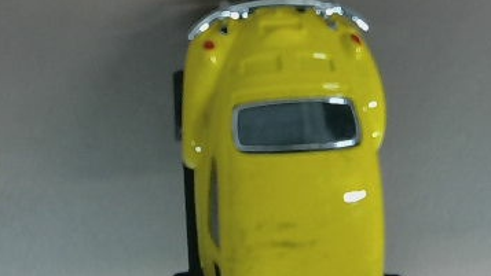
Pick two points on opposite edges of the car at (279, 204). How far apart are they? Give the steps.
Real size ≈ 4.1 cm
Edges: (191, 205), (382, 203)
Size in the image = √((382 - 191)² + (205 - 203)²) = 191 px
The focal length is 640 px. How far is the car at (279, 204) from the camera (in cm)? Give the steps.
Distance from the camera = focal length × real size / size in the image = 640 × 4.1 / 191 = 13.7 cm
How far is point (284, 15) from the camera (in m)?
0.141
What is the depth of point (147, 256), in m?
0.209
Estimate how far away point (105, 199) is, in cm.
19.5
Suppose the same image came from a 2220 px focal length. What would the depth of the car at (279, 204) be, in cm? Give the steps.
Distance from the camera = focal length × real size / size in the image = 2220 × 4.1 / 191 = 47.7 cm
